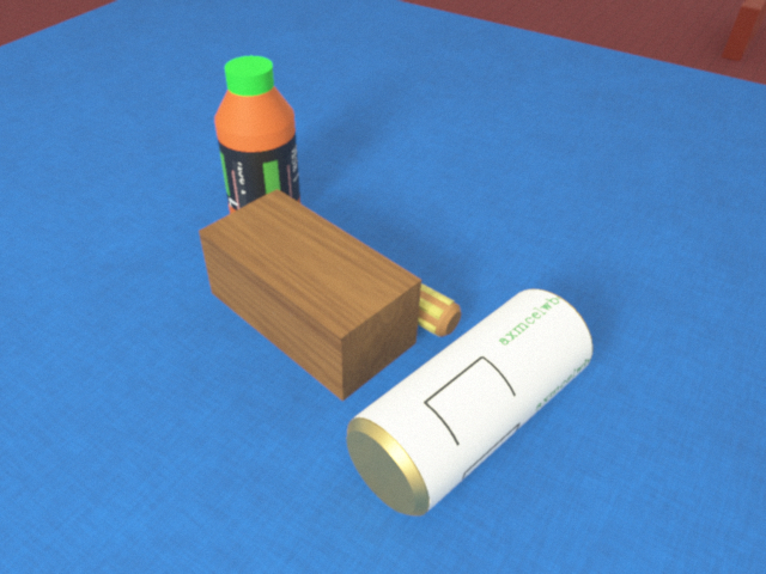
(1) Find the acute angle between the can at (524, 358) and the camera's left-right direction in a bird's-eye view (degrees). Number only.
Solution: 44
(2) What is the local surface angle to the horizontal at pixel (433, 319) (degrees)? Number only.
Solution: 66
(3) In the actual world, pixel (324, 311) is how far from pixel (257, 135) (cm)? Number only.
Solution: 14.1
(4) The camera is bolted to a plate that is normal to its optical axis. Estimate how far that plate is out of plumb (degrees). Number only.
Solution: 43
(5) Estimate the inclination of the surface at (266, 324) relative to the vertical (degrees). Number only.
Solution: 0
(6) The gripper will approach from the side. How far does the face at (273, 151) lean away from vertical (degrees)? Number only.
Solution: 1
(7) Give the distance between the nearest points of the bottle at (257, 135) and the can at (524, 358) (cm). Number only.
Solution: 17.3
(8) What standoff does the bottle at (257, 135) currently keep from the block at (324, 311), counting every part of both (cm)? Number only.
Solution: 2.2
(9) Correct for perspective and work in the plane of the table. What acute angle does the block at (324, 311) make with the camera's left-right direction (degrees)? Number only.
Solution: 43
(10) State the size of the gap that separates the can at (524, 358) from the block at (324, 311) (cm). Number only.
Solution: 3.0
